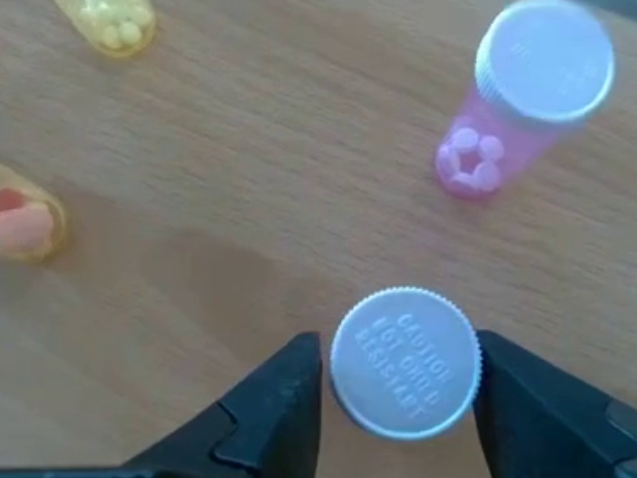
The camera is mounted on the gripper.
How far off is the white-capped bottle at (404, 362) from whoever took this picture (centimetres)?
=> That's 9.0 centimetres.
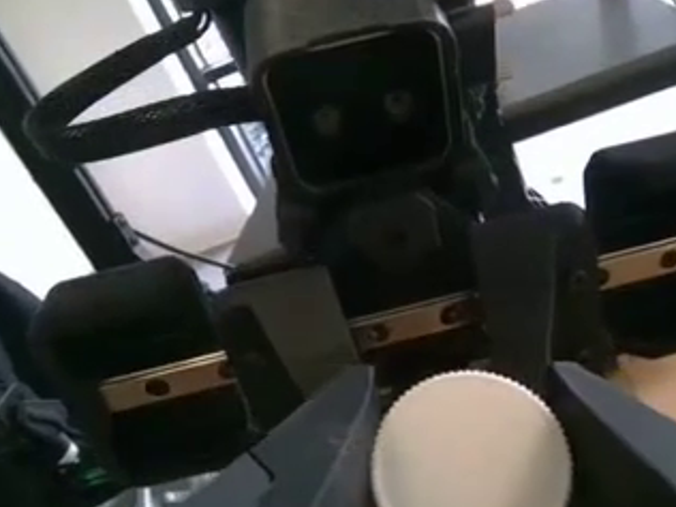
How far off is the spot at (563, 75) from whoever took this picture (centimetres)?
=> That's 98.4 centimetres.
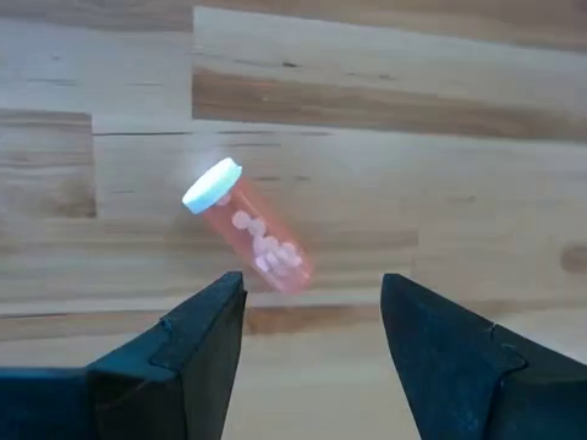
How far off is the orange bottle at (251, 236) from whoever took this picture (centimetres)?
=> That's 17.0 centimetres.
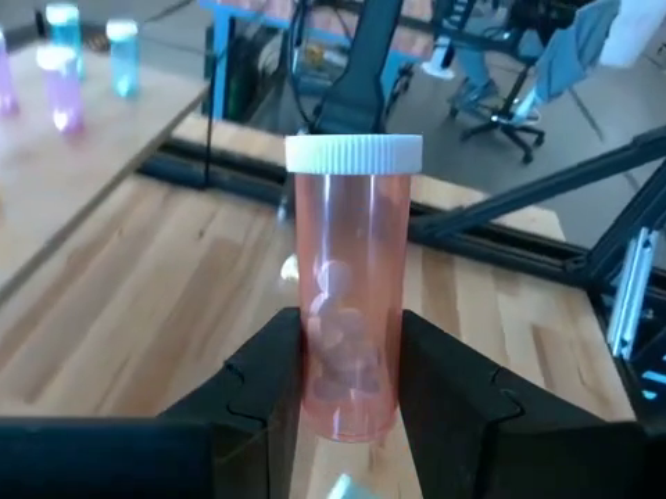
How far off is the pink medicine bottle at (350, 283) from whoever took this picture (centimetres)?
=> That's 8.8 centimetres.
